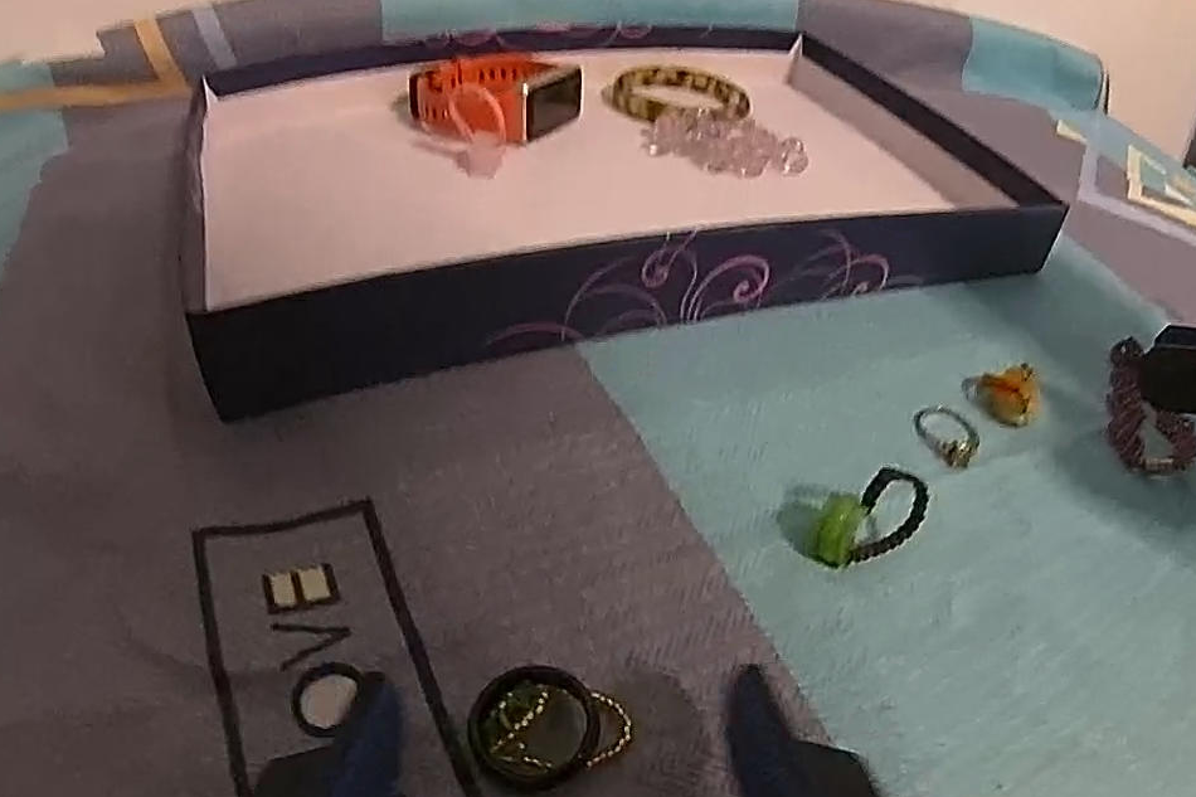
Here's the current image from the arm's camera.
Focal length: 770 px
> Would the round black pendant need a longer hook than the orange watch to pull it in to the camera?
no
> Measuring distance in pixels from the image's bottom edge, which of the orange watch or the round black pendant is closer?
the round black pendant
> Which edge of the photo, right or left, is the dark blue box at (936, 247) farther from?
left
